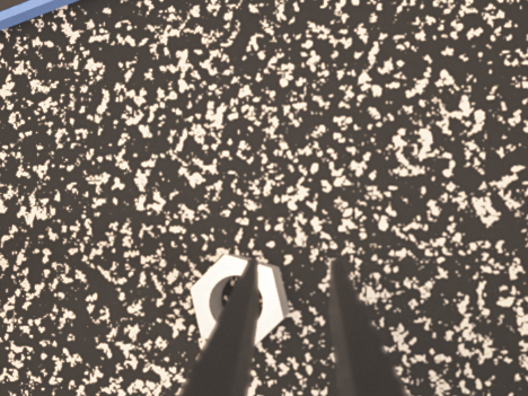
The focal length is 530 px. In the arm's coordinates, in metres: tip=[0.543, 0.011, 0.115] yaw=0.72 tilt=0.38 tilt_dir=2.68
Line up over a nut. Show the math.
Nut: pixel (214, 288)
Spot straight below the gripper: (315, 275)
Error right in the picture ≈ -0.029 m
Error up in the picture ≈ -0.004 m
Picture right, in the arm's axes = (cos(yaw), sin(yaw)) = (cos(0.72), sin(0.72)) = (0.752, 0.659)
Picture up, in the arm's axes = (-sin(yaw), cos(yaw)) = (-0.659, 0.752)
Move = error right × picture right + error up × picture up = -0.029 × (0.752, 0.659) + (-0.004) × (-0.659, 0.752) = (-0.019, -0.022) m
New position = tip + move = (0.543, 0.011) + (-0.019, -0.022) = (0.524, -0.011) m
Length of the move = √((-0.019)² + (-0.022)²) = 0.029 m
Already lined up (within 0.02 m)? 0.029 ≥ 0.02, so no
